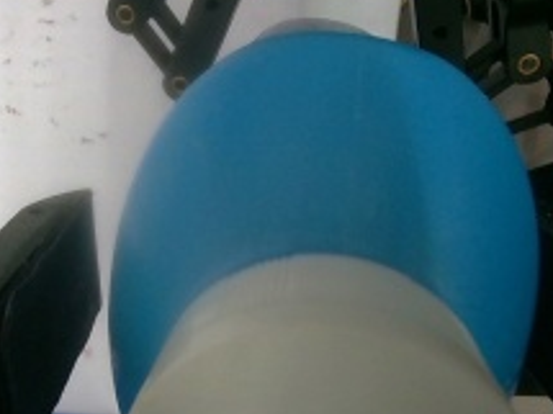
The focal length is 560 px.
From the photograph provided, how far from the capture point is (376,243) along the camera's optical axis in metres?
0.070

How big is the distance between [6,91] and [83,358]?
0.171m

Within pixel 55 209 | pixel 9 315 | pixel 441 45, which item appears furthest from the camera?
pixel 441 45

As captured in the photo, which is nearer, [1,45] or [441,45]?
[441,45]

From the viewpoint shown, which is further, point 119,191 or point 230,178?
point 119,191

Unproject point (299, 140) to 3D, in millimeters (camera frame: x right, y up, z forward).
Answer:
(3, 9, 74)

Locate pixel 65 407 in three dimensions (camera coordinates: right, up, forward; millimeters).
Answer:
(-138, -131, 358)

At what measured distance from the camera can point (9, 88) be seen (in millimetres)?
300

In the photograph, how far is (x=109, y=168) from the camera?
1.040ft

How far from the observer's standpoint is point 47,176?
1.035ft

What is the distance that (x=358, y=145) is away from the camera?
0.241ft

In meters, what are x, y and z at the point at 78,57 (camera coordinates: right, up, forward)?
(-0.109, 0.082, 0.297)

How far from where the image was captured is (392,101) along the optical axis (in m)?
0.076

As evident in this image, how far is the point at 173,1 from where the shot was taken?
290mm

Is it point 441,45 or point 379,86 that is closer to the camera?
point 379,86

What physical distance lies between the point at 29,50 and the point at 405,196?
0.925 ft

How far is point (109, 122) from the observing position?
0.309m

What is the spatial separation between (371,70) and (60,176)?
0.276 metres

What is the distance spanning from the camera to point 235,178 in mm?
74

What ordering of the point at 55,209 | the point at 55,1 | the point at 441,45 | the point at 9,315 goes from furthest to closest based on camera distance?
the point at 55,1 > the point at 441,45 > the point at 55,209 > the point at 9,315

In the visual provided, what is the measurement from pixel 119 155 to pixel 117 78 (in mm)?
44

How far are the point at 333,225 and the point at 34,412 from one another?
0.162 feet

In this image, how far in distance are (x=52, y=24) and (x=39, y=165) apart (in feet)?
0.263
